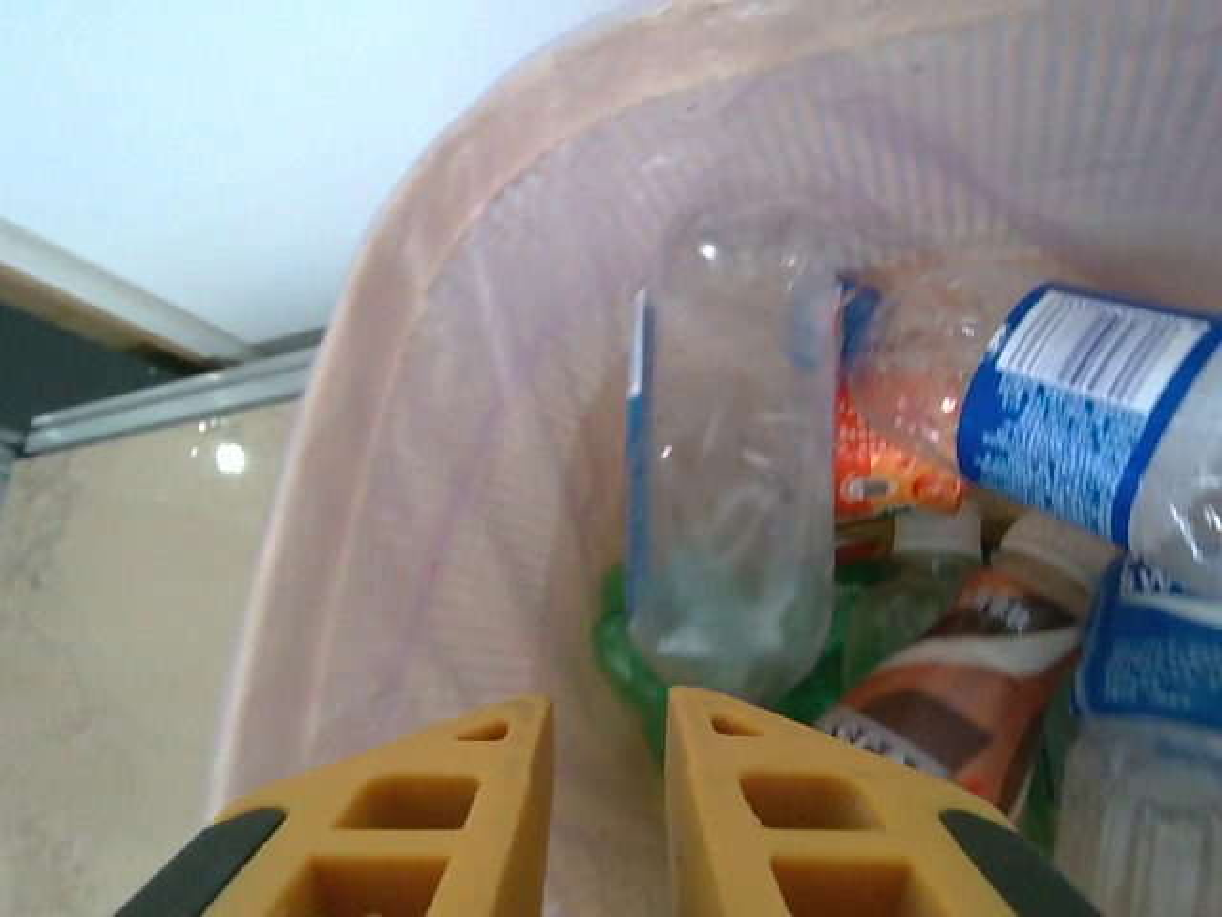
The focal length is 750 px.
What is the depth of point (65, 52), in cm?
41.8
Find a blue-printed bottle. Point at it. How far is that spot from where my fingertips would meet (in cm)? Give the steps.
Where the fingertips would meet: pixel (612, 725), depth ≈ 9.4 cm
Blue-printed bottle: pixel (1072, 400), depth ≈ 16.7 cm
Forward = object depth - fingertip depth = 16.7 - 9.4 = 7.3 cm
Right of the fingertips ≈ 10.3 cm
Down from the fingertips ≈ -4.6 cm
Total distance = sqrt(forward^2 + right^2 + down^2) = sqrt(7.3^2 + 10.3^2 + (-4.6)^2) = 13.4 cm
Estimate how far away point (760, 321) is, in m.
0.21
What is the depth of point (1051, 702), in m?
0.21
